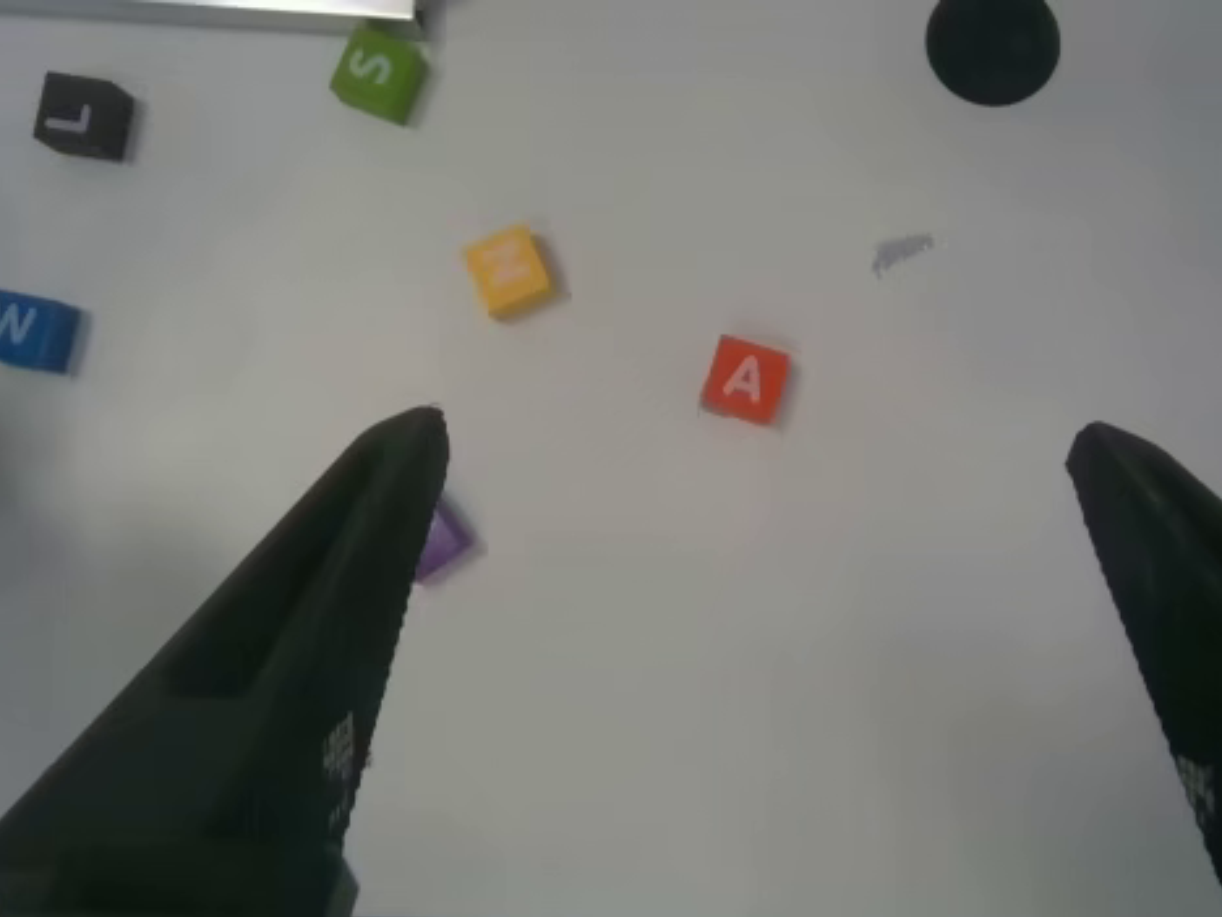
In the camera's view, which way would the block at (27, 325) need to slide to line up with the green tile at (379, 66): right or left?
right

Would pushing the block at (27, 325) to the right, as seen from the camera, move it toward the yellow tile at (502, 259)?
yes

